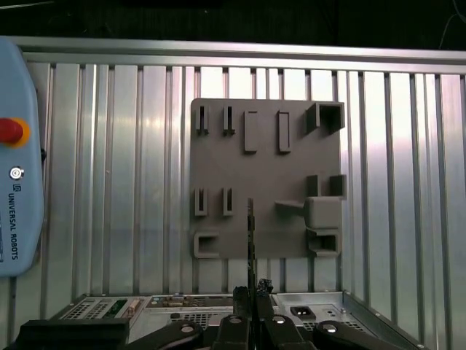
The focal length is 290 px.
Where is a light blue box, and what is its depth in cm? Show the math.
Location: (15, 182)
Opposite edges: (21, 54), (21, 273)
Apparent span = 273 − 54 = 219 px
Actual span ≈ 27.2 cm
Depth = focal length × actual span / apparent span = 290 × 27.2 / 219 = 36.0 cm
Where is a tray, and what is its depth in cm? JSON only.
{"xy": [265, 175], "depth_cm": 39.5}
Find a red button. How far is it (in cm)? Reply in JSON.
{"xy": [9, 131], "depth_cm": 33.1}
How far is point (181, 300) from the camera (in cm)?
35.4
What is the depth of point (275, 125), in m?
0.40
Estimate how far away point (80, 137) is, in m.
0.39
